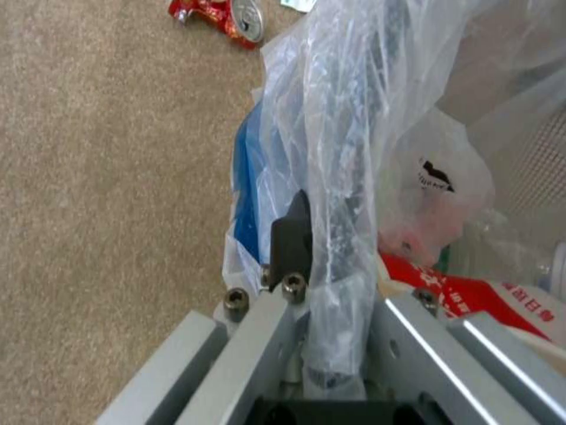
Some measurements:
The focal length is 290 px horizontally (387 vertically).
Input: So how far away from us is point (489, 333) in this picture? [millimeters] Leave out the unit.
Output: 77
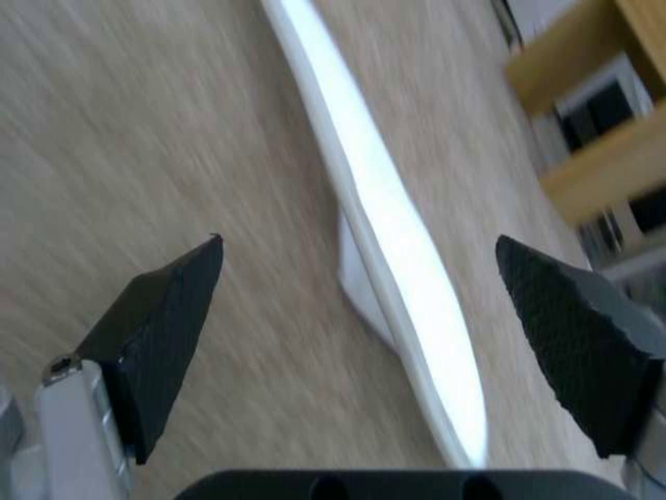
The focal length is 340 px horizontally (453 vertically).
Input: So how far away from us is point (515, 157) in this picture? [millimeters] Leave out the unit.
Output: 686
